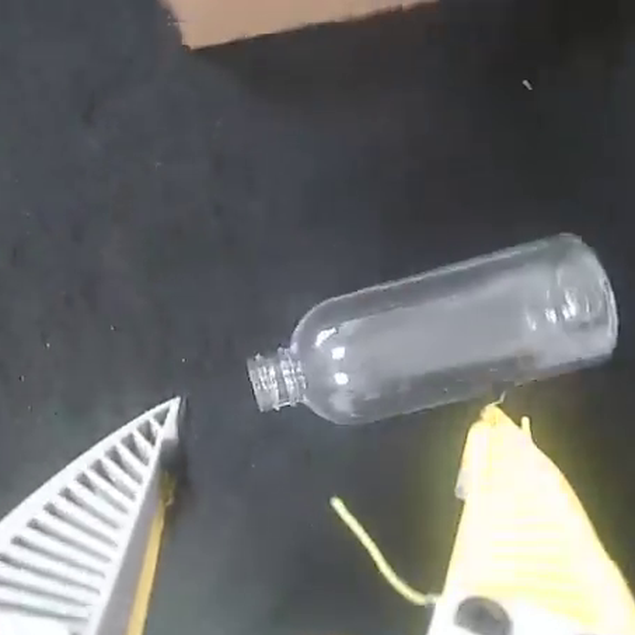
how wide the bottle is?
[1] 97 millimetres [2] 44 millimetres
[2]
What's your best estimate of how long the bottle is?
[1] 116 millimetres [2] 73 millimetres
[1]
